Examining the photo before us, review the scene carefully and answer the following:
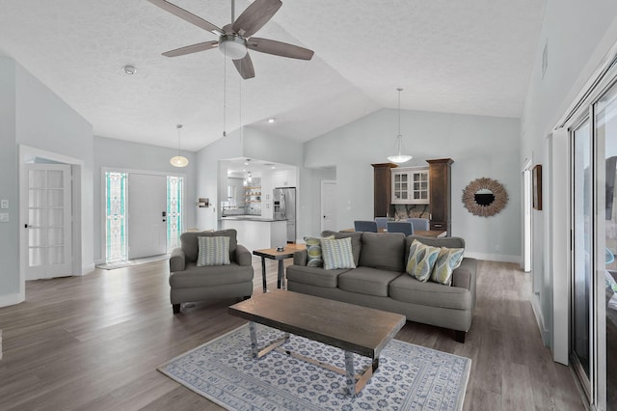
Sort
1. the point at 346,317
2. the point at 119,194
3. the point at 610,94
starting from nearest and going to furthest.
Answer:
the point at 610,94
the point at 346,317
the point at 119,194

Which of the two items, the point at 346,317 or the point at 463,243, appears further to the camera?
the point at 463,243

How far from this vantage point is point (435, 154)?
23.5 feet

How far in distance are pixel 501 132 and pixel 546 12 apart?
417cm

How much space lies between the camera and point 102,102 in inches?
197

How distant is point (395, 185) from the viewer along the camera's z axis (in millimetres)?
7430

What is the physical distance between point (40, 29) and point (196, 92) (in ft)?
6.53

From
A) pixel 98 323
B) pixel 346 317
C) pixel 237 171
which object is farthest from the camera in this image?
pixel 237 171

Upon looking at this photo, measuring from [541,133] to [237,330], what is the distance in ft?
11.8

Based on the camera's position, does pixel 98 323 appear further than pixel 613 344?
Yes

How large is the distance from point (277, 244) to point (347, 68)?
4166 millimetres

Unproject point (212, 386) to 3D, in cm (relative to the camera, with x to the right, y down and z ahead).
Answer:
(-67, 126, 220)

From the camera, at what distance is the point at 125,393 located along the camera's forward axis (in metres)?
2.13

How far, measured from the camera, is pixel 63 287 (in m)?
4.69

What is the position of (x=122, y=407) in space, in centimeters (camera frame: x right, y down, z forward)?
(-117, 127, 199)

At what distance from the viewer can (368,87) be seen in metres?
6.06

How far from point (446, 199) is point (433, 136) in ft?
5.04

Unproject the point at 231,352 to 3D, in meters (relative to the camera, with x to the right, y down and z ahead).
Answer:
(-0.65, 1.24, 2.67)

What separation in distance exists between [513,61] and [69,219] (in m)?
6.98

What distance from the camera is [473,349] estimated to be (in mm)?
2762

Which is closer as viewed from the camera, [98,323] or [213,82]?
[98,323]

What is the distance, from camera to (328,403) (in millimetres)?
2021

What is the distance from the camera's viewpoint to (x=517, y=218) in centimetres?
636
